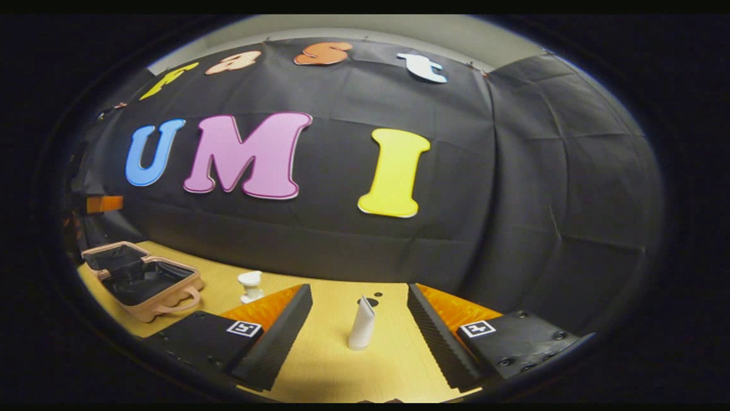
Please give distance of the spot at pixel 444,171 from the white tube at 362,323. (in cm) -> 51.1
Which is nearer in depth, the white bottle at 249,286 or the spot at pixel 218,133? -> white bottle at 249,286
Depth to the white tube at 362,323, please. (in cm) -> 25.7
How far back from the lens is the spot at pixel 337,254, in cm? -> 52.6
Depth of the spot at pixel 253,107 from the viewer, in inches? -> 16.9
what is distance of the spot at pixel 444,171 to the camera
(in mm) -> 547
